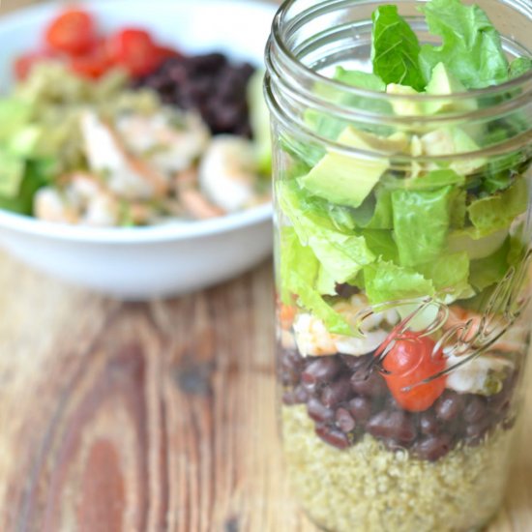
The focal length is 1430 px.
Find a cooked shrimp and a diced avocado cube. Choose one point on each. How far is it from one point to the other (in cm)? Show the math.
Cooked shrimp: pixel (340, 342), depth ≈ 48.5 cm
Diced avocado cube: pixel (351, 168), depth ≈ 44.4 cm
Offset in the image plane ≈ 5.6 cm
Depth offset = 48.5 − 44.4 = 4.1 cm
Straight-line distance = √(offset in the image plane² + depth offset²) = √(5.6² + 4.1²) = 6.9 cm
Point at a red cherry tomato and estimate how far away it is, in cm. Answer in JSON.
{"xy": [413, 370], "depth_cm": 48.2}
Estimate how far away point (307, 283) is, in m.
0.482
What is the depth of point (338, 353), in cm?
49.0
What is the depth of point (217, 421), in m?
0.611
